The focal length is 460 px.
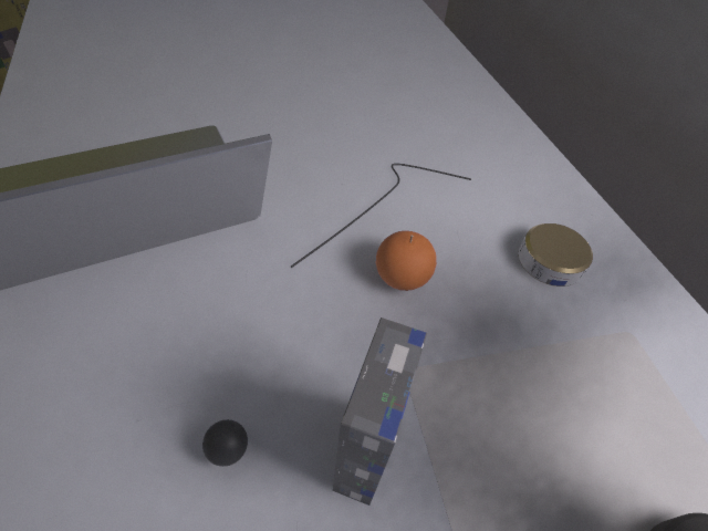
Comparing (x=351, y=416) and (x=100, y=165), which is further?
(x=100, y=165)

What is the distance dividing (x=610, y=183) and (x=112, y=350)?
0.936 metres

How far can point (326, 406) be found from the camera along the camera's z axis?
466 millimetres

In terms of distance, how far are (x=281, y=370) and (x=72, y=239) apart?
0.254 metres

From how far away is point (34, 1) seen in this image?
0.987 meters

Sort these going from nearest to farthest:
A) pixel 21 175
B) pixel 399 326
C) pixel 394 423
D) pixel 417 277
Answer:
pixel 394 423, pixel 399 326, pixel 417 277, pixel 21 175

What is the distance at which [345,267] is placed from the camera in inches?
22.92

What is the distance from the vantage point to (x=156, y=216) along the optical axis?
1.630 feet

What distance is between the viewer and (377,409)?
29.3 centimetres

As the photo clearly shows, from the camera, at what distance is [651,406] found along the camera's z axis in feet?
1.603

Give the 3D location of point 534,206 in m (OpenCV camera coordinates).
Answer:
(0.267, -0.087, 0.678)

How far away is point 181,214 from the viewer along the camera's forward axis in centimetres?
51.6

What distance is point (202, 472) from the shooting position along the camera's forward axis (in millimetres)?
419

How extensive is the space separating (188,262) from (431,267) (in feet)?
0.976

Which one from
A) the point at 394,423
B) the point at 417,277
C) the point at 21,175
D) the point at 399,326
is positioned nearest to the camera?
the point at 394,423

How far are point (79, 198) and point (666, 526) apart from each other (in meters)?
0.577

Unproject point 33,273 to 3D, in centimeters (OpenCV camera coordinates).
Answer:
(-36.2, 0.9, 51.9)

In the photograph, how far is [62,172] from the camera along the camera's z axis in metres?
0.640

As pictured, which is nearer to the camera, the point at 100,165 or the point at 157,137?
the point at 100,165

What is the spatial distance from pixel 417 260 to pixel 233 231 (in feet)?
0.821

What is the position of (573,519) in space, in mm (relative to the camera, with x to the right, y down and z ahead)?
(198, 229, 414)

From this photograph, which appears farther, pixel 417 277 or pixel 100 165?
pixel 100 165

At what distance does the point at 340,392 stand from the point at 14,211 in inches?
13.18
